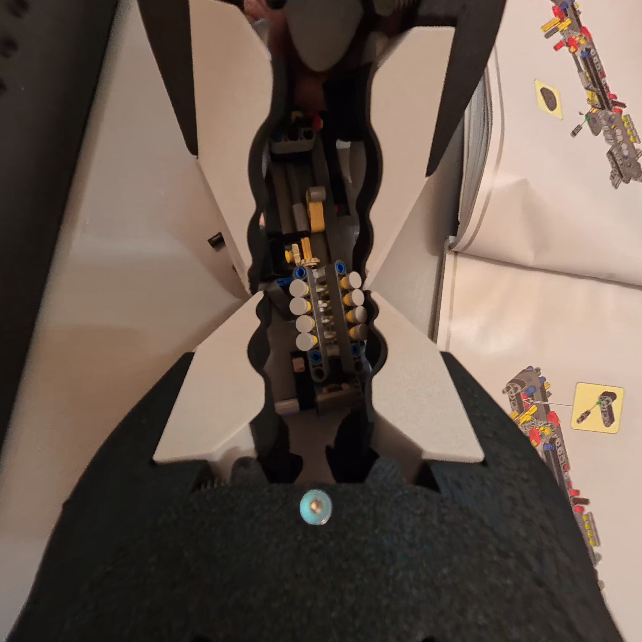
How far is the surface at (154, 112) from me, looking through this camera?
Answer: 157 millimetres.
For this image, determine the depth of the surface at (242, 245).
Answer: 116 millimetres.
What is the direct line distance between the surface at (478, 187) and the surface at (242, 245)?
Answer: 124 millimetres.
